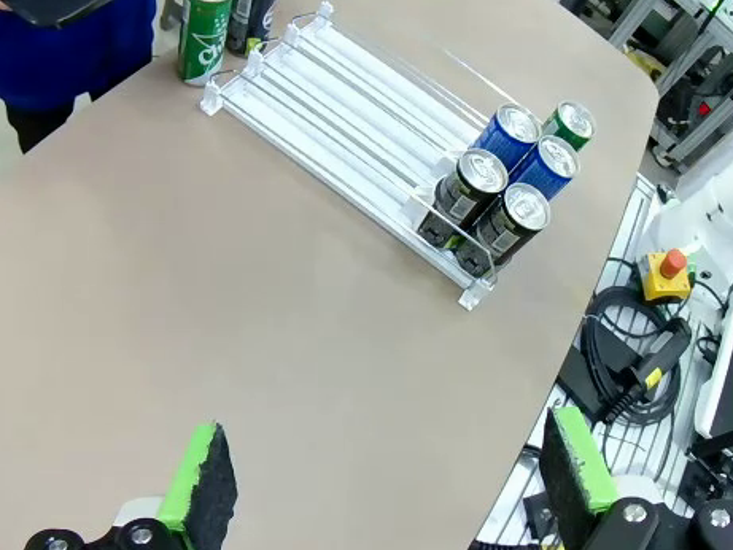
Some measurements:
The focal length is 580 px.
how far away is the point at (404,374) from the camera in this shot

approximately 55.7 cm

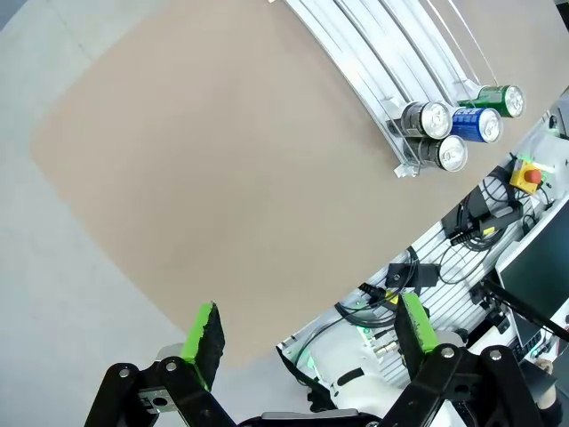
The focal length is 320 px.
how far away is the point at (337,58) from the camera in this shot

approximately 46.0 cm

